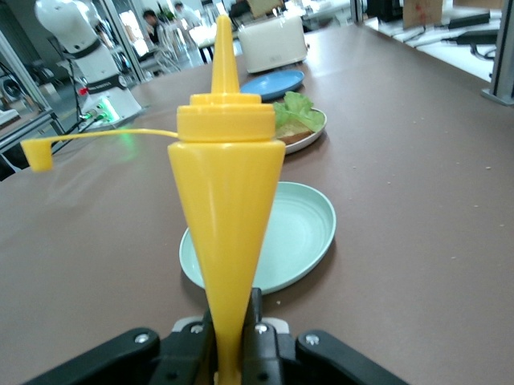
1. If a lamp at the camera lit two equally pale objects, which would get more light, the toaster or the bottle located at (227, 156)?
the bottle
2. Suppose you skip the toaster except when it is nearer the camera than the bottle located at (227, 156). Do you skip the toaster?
yes
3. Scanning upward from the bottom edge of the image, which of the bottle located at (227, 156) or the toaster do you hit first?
the bottle
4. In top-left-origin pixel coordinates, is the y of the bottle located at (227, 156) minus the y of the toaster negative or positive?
positive
